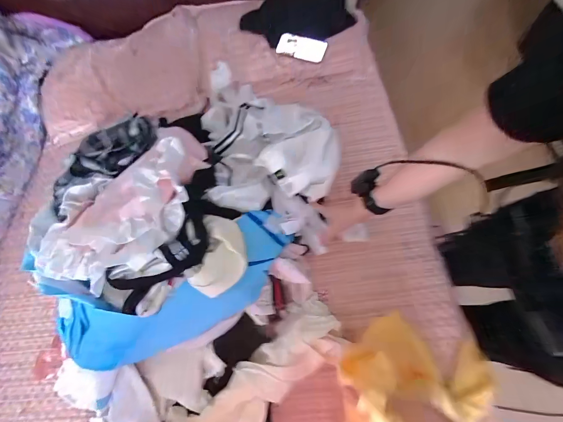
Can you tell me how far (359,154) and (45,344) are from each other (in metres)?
1.04

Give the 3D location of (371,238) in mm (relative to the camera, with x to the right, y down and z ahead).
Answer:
(240, 72, 665)

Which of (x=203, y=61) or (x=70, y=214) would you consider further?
(x=203, y=61)

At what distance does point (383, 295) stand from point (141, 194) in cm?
59.1

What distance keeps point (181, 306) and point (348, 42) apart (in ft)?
3.18

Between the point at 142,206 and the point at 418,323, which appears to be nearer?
the point at 142,206

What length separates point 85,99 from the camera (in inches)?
36.60

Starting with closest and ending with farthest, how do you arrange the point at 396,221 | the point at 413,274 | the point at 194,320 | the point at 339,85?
1. the point at 194,320
2. the point at 413,274
3. the point at 396,221
4. the point at 339,85

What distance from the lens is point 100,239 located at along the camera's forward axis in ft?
1.49

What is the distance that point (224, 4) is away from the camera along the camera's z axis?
0.93 meters

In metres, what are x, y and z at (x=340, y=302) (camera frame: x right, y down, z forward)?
(0.146, 0.226, 0.621)

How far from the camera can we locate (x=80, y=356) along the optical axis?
20.64 inches

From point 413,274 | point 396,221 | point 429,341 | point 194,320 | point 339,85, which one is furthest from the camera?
point 339,85

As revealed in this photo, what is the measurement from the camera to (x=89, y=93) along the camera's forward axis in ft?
3.05

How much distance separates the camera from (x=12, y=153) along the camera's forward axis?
86.2 cm

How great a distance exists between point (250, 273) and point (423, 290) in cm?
42.2

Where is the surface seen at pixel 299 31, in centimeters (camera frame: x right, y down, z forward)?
(8.5, -84.2, 117.6)

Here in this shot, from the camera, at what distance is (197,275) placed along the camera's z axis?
46.8cm

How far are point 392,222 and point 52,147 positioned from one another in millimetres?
1201

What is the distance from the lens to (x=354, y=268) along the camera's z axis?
2.116 feet

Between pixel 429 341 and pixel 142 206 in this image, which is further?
pixel 429 341

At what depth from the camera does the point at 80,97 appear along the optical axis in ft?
3.07

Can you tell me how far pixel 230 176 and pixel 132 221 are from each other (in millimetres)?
257
